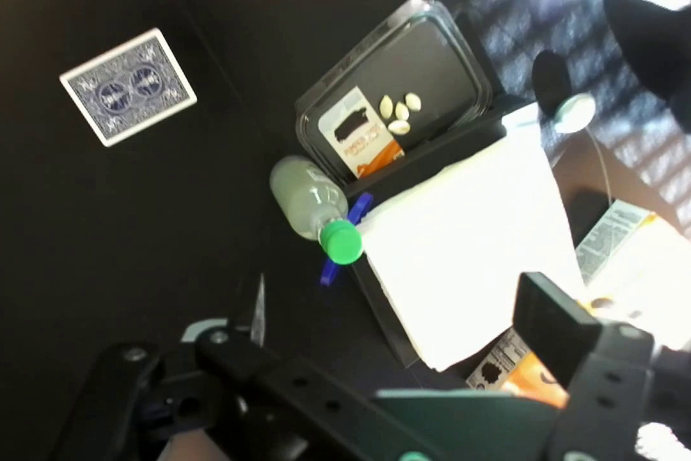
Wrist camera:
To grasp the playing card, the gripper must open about 3.5 in.
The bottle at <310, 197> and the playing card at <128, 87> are 7.3 in apart.
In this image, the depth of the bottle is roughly 13.2 in.
